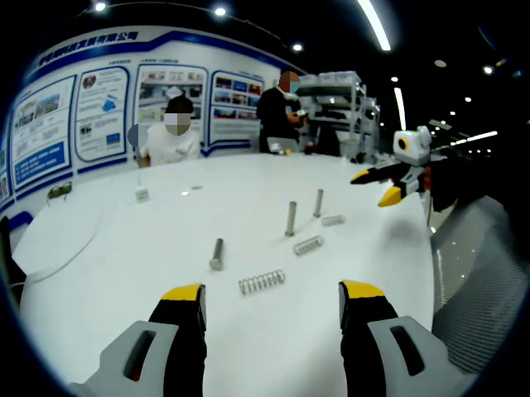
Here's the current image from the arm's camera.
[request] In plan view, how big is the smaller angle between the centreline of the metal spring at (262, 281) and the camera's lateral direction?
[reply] 24°
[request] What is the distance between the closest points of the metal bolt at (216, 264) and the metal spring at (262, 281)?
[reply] 3.6 cm
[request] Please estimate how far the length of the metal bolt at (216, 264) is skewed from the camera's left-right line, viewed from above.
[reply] 89°
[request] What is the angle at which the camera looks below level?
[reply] 21°
